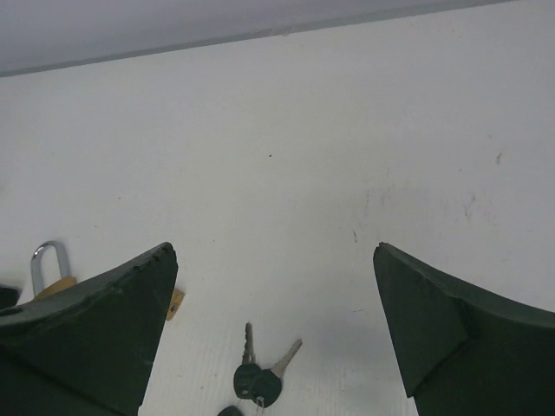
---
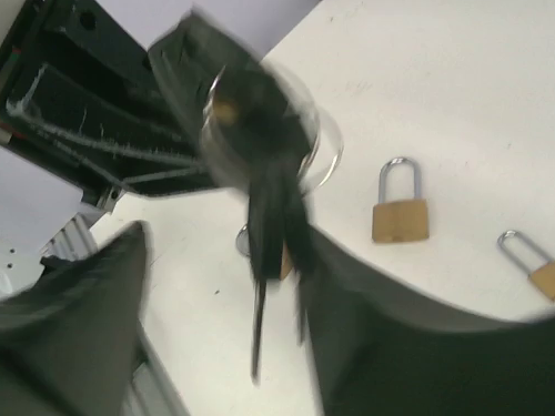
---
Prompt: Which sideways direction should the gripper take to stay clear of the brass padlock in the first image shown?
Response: right

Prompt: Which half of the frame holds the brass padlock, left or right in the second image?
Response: right

